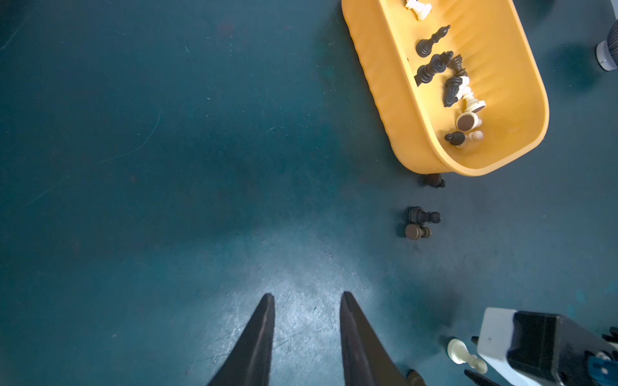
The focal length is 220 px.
Ignoring horizontal offset, is the brown pawn at (417, 232) down or up from the black pawn at (423, 46) in the frame?
down

Which direction must the black pawn at (423, 46) be moved, horizontally, to be centred in the photograph?
left

In the wrist camera's frame, what's the left/right, up/down and forward/back translation from the black pawn at (423, 46) to the yellow storage box at (486, 35)? A rough figure will do.
right 67 millimeters, up 6 millimeters and back 9 millimeters

right or left: which way should the brown pawn at (417, 232) be moved, in this photo, to come into line with the gripper?
left

